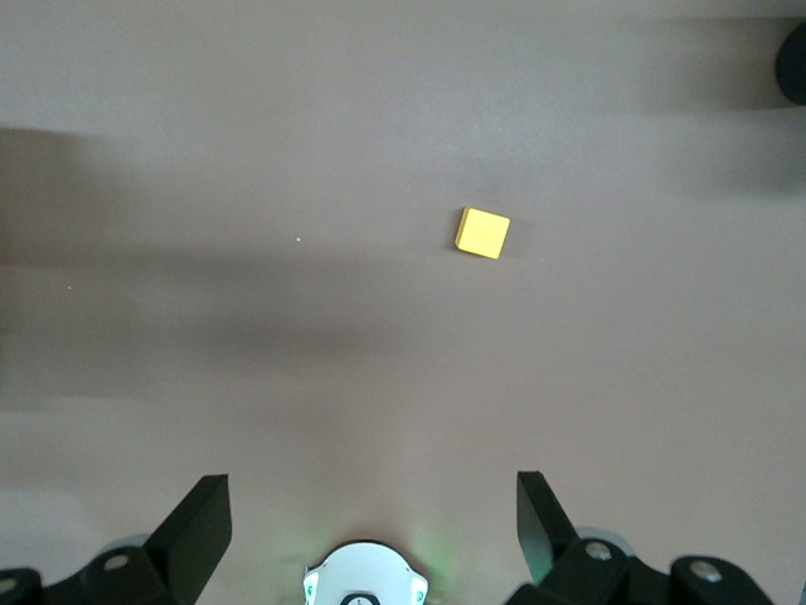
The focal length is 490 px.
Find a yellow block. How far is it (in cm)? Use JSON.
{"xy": [481, 232], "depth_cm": 57.3}
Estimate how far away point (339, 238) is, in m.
0.625
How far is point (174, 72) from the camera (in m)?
0.579
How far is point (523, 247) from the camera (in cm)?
62.5
